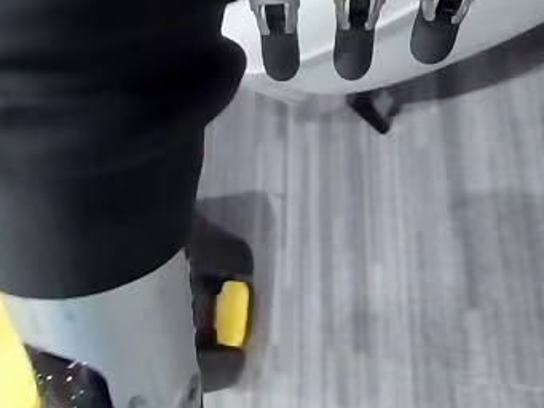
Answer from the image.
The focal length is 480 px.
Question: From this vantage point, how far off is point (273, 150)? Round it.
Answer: 103 cm.

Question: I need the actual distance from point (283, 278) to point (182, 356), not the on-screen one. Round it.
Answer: About 86 cm, straight-line.

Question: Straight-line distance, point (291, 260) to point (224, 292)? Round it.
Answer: Estimated: 15 cm.

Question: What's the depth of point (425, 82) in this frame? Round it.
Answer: I'd estimate 78 cm.

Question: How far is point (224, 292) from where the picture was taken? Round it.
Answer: Somewhere near 97 cm.

